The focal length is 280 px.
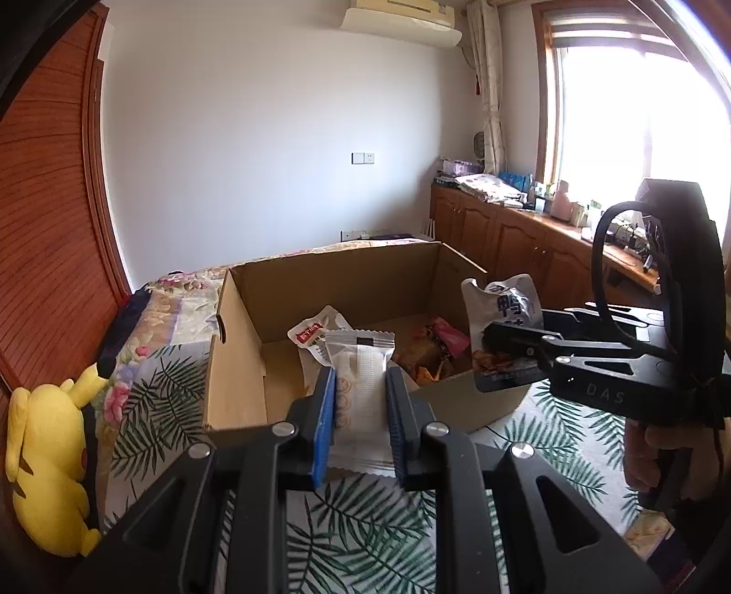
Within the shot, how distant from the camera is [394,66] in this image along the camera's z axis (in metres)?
1.480

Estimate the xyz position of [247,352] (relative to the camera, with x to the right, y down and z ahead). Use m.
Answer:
(-0.131, 0.055, 0.295)

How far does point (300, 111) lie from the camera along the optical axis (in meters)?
1.508

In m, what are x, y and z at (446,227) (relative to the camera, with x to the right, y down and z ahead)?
(0.631, -0.581, 2.030)

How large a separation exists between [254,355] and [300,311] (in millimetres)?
91

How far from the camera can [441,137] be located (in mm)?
1887

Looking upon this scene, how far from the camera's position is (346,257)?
1.186 ft

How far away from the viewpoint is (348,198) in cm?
195.7

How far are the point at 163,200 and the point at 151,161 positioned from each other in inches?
12.25

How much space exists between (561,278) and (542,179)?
31.18 inches

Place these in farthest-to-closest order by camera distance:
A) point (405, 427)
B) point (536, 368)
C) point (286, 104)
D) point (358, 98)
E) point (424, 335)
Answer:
point (358, 98)
point (286, 104)
point (424, 335)
point (536, 368)
point (405, 427)

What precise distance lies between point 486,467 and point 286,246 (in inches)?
81.97

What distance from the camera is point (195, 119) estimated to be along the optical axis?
1280 mm

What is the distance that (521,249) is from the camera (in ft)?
4.490

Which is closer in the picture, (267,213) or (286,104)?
(286,104)

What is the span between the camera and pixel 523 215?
4.265ft

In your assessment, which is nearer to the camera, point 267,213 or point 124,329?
point 124,329

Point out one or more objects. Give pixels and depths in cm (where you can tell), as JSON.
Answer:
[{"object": "yellow plush toy", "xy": [46, 465]}, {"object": "air conditioner", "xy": [402, 20]}, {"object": "slatted reddish wooden wardrobe", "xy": [50, 219]}, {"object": "bright curtained window", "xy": [640, 109]}, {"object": "plain white wall", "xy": [256, 136], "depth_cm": 150.7}]
